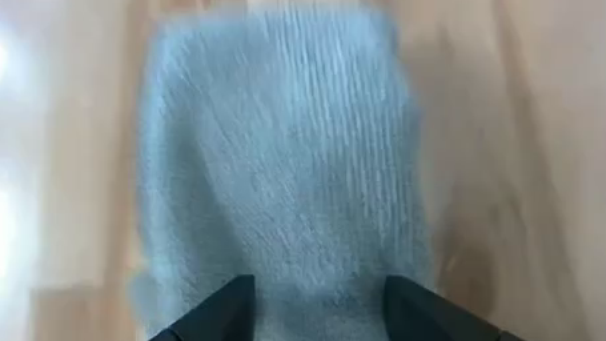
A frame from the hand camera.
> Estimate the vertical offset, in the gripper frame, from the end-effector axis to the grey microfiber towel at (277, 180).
25 mm up
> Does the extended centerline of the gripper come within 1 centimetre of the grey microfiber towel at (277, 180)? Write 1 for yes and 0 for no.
0
